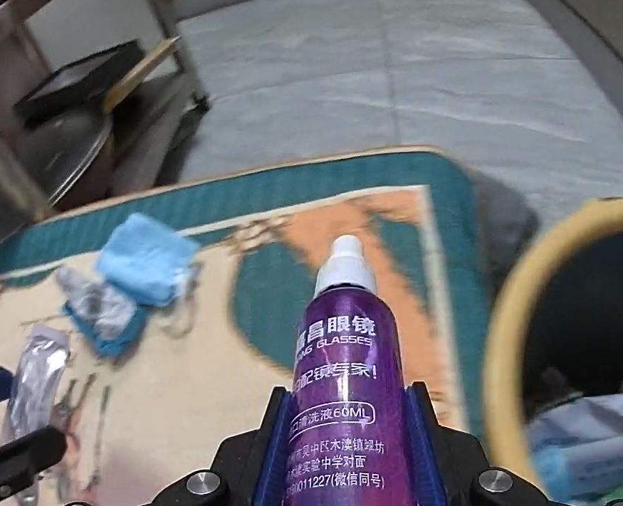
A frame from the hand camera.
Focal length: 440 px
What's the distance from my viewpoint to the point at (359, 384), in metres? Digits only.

0.103

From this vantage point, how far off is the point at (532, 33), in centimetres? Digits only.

89.6

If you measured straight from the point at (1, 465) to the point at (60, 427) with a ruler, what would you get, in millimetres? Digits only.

171

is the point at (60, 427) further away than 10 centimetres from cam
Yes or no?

Yes.

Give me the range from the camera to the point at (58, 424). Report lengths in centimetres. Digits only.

27.5

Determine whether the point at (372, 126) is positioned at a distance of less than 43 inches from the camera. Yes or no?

Yes.

